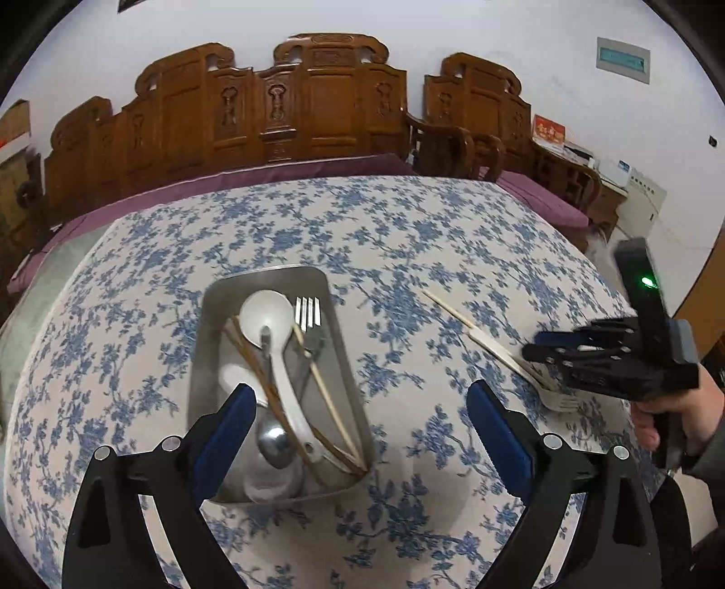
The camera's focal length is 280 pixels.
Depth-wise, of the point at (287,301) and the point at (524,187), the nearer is the point at (287,301).
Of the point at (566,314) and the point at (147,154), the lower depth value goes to the point at (566,314).
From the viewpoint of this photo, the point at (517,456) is 6.7 cm away.
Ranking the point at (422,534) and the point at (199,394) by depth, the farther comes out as the point at (199,394).
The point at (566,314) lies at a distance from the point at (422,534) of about 34.1 cm.
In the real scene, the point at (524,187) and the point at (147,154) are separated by 175.9 cm, point to point.
